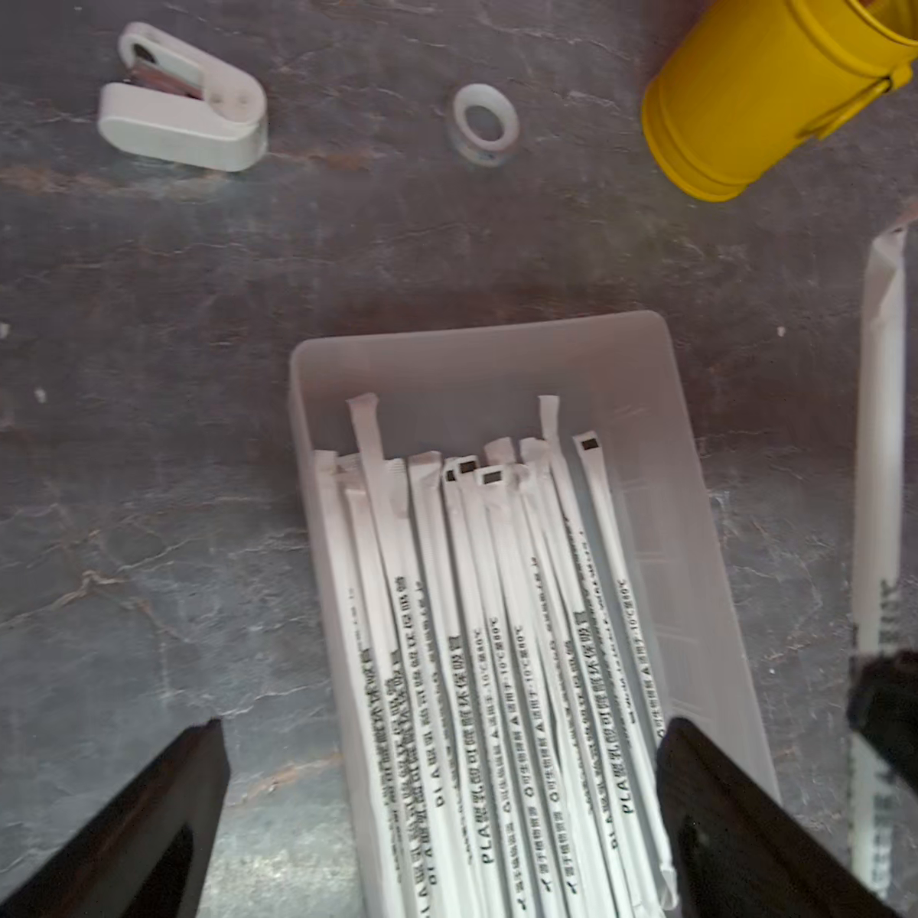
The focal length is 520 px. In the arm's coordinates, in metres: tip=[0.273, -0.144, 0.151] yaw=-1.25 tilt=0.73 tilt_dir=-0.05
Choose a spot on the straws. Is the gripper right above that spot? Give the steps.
Straws: at (486, 636)
Spot straight below the gripper: (342, 646)
Error right in the image: about 0.070 m
Error up in the image: about 0.000 m
Image right, in the arm's axes = (cos(yaw), sin(yaw)) = (cos(-1.25), sin(-1.25)) = (0.315, -0.949)
Image up, in the arm's axes = (-sin(yaw), cos(yaw)) = (0.949, 0.315)
Move = error right * image right + error up * image up = 0.070 * (0.315, -0.949) + 0.000 * (0.949, 0.315) = (0.022, -0.066) m
Goal = tip + move = (0.273, -0.144) + (0.022, -0.066) = (0.295, -0.210) m
Length of the move = sqrt(0.022^2 + (-0.066)^2) = 0.070 m
Lined up (within 0.02 m)? 0.070 >= 0.02, so no
